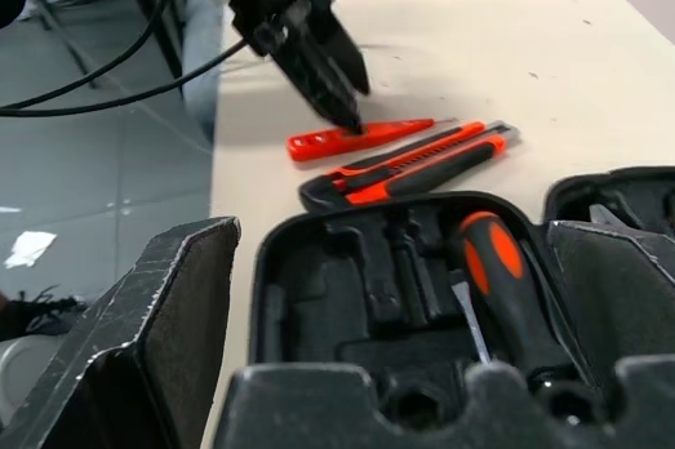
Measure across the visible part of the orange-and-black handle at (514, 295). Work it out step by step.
Real size ~ 2.4 cm
Edges: (486, 308), (535, 286)
Size in the image = sqrt((535 - 486)**2 + (308 - 286)**2) = 54 px
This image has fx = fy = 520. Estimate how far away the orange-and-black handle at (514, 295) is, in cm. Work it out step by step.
Distance from the camera = focal length * real size / size in the image = 520 * 2.4 / 54 = 23.1 cm
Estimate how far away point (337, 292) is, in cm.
25.8
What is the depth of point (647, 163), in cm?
32.2
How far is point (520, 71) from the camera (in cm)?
40.0
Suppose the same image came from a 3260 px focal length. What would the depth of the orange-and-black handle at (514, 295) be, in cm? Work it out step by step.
Distance from the camera = focal length * real size / size in the image = 3260 * 2.4 / 54 = 144.9 cm
